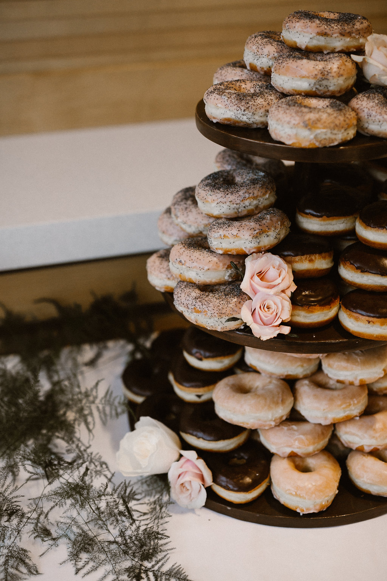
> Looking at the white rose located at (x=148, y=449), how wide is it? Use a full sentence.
The width of the white rose located at (x=148, y=449) is 0.060 meters.
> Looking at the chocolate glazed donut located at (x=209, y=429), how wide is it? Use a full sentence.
The width of the chocolate glazed donut located at (x=209, y=429) is 0.073 meters.
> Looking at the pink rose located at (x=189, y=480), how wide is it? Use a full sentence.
The width of the pink rose located at (x=189, y=480) is 0.045 meters.
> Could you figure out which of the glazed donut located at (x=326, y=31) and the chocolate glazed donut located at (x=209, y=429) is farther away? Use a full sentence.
Of the glazed donut located at (x=326, y=31) and the chocolate glazed donut located at (x=209, y=429), the more distant from the viewpoint is the chocolate glazed donut.
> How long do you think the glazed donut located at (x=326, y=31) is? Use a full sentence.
Tip to tip, the glazed donut located at (x=326, y=31) measures about 0.080 meters.
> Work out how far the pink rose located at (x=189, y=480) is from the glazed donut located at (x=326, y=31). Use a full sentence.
The segment joining the pink rose located at (x=189, y=480) and the glazed donut located at (x=326, y=31) has a length of 0.459 meters.
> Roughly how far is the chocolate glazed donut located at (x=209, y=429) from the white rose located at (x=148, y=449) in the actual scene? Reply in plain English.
Straight-line distance, the chocolate glazed donut located at (x=209, y=429) to the white rose located at (x=148, y=449): 0.069 meters.
